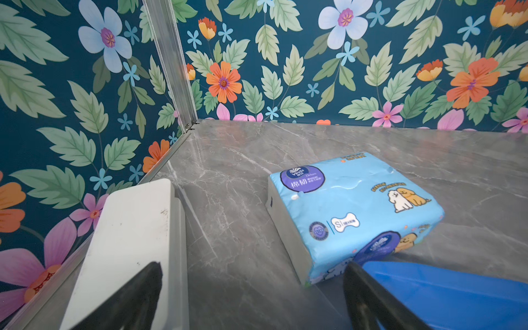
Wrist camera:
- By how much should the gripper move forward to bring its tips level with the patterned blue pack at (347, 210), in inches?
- 2.7in
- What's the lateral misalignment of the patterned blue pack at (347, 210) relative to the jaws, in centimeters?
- right: 8.6cm
